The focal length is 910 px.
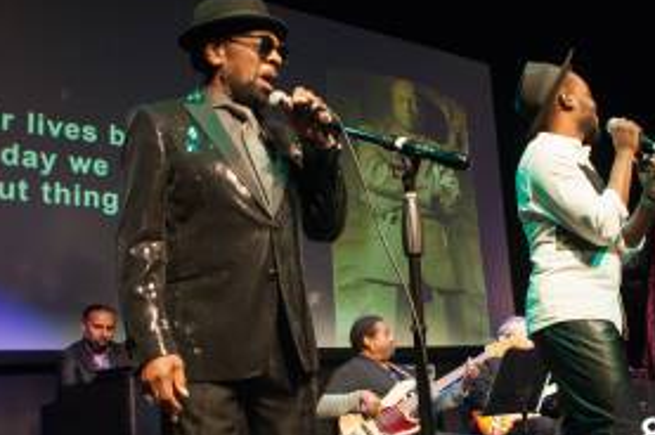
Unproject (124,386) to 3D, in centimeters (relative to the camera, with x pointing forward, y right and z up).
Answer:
(558, -118, -101)

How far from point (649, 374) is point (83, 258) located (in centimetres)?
420

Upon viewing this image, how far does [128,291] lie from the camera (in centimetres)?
241

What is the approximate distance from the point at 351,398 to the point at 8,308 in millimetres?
2266

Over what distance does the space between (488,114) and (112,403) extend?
4693mm

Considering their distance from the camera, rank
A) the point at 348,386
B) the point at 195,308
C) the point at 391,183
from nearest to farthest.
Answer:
1. the point at 195,308
2. the point at 348,386
3. the point at 391,183

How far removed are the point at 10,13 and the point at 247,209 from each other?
4.57 meters

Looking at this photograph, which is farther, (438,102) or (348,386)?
(438,102)

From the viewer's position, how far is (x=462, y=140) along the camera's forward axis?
8449 millimetres

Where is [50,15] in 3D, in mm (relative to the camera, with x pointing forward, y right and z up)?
(6680, -1824, 1345)

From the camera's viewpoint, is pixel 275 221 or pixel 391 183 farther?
pixel 391 183

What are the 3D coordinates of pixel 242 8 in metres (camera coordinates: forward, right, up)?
(2.64, -0.22, 0.57)

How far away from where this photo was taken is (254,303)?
250 centimetres

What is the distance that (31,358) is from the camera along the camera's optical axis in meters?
6.36

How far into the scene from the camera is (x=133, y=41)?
701 cm

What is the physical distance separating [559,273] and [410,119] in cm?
525

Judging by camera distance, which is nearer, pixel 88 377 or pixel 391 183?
pixel 88 377

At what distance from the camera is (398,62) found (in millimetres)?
8210

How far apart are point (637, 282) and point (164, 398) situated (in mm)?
2624

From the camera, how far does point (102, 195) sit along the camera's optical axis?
263 inches

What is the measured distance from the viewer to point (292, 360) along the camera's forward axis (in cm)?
256

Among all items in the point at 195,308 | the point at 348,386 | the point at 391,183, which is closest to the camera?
the point at 195,308

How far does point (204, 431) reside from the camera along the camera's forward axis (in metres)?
2.41
